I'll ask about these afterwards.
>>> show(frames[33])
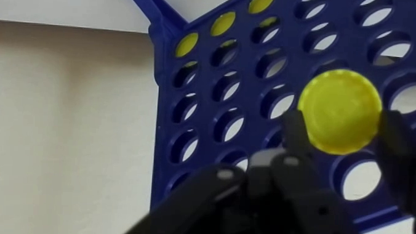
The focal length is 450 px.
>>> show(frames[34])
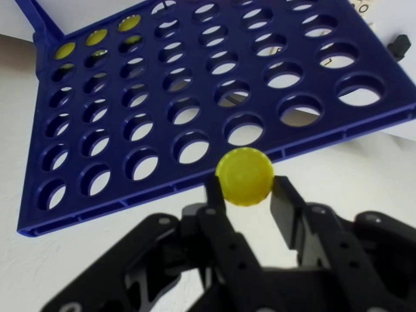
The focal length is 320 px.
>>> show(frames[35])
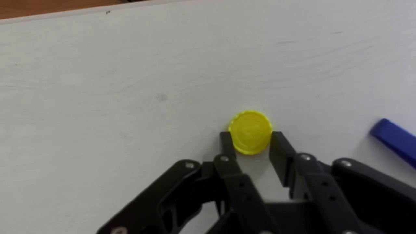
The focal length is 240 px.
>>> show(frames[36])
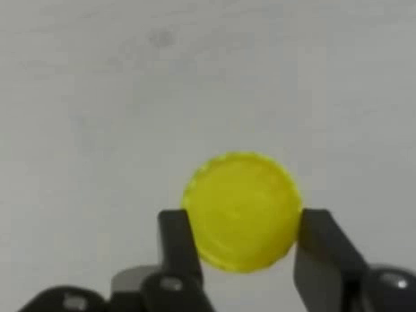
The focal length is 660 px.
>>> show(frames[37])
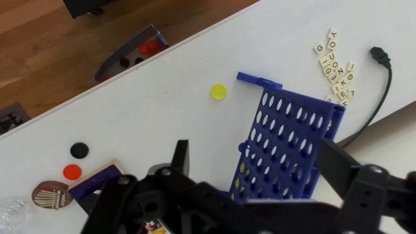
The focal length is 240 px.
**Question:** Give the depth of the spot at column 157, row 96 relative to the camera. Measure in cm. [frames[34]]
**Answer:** 22.9 centimetres

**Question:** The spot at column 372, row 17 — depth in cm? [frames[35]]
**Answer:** 17.0 centimetres

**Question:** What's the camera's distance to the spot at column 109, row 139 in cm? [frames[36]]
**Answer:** 22.2 centimetres

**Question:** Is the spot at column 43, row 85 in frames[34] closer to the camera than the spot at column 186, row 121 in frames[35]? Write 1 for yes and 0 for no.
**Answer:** 0

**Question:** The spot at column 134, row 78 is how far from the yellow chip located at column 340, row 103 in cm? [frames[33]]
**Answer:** 30.9 centimetres

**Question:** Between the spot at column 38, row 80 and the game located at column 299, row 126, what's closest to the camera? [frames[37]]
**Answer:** The game located at column 299, row 126

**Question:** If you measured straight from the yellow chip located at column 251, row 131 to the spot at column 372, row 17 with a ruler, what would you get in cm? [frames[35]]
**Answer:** 12.0 centimetres

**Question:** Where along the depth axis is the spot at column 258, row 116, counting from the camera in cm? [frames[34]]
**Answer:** 19.5 centimetres

